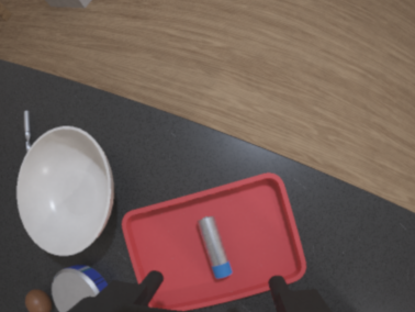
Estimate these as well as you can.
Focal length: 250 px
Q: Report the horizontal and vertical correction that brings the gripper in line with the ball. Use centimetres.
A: Jog 25.8 cm left and 11.0 cm down.
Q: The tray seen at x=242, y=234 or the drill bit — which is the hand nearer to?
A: Nearer: the tray
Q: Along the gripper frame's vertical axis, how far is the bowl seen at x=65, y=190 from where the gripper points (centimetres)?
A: A correction of 4.8 cm up.
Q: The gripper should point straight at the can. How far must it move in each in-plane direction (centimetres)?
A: That's 18.1 cm left and 6.8 cm down.
